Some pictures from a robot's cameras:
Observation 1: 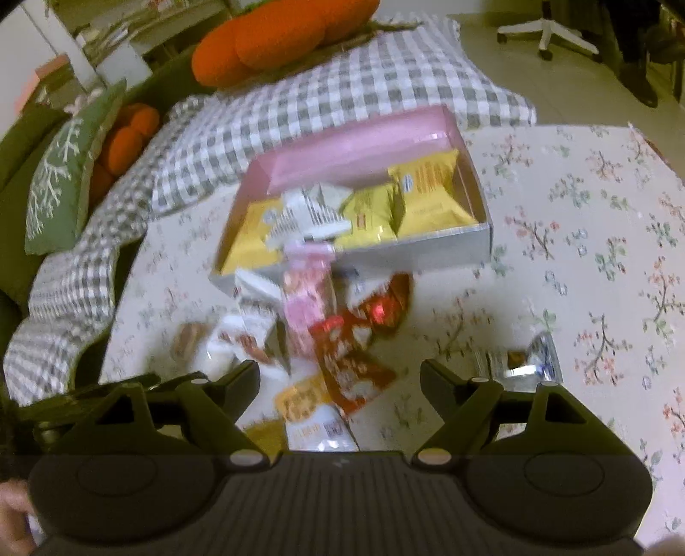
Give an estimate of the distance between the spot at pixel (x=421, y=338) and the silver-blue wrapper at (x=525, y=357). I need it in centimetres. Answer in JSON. {"answer_cm": 7.9}
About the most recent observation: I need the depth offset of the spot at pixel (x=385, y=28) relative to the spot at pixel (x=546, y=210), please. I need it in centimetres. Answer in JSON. {"answer_cm": 20.3}
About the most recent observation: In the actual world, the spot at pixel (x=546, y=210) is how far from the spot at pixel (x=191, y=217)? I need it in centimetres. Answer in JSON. {"answer_cm": 46.0}
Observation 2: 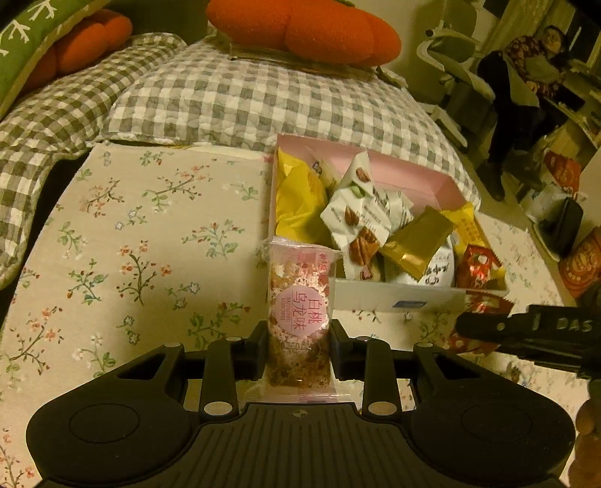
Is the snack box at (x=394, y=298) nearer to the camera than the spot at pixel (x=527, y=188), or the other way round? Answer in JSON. {"answer": "snack box at (x=394, y=298)"}
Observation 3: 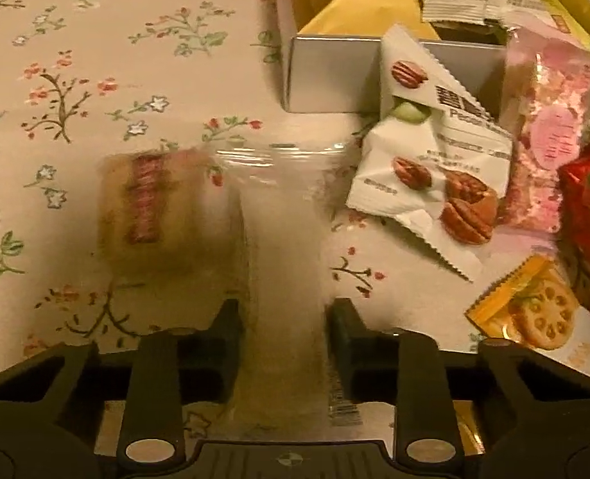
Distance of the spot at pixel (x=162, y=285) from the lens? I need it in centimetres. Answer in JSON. {"answer_cm": 17.2}
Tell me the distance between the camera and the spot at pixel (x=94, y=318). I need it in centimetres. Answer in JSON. {"answer_cm": 16.3}
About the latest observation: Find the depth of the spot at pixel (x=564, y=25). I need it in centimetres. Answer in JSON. {"answer_cm": 20.7}
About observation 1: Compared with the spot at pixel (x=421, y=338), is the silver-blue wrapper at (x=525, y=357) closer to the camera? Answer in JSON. {"answer": true}
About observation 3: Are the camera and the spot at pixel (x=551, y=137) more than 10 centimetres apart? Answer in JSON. {"answer": true}
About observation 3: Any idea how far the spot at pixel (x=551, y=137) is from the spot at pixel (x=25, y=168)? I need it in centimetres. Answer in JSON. {"answer_cm": 22.2}
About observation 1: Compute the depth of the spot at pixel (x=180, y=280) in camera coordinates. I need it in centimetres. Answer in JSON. {"answer_cm": 37.4}
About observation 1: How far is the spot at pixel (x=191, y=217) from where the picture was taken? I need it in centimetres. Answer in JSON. {"answer_cm": 43.8}
